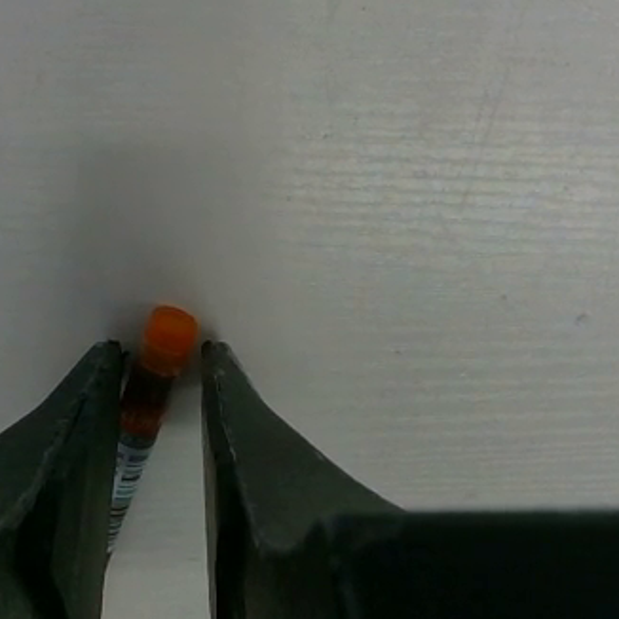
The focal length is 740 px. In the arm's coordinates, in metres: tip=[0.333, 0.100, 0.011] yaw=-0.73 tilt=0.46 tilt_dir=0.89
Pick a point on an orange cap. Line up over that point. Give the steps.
Orange cap: pixel (169, 337)
Where the gripper would land: (172, 352)
Offset right in the picture ≈ 0.000 m
Offset up in the picture ≈ 0.005 m
Picture right, in the arm's axes = (cos(yaw), sin(yaw)) = (cos(-0.73), sin(-0.73)) = (0.745, -0.667)
Picture up, in the arm's axes = (-sin(yaw), cos(yaw)) = (0.667, 0.745)
Move = offset right × picture right + offset up × picture up = 0.000 × (0.745, -0.667) + 0.005 × (0.667, 0.745) = (0.003, 0.004) m
New position = tip + move = (0.333, 0.100) + (0.003, 0.004) = (0.336, 0.104) m
Distance to move = √(0.003² + 0.004²) = 0.005 m
Lined up to begin with (within 0.02 m)? 0.005 < 0.02, so yes
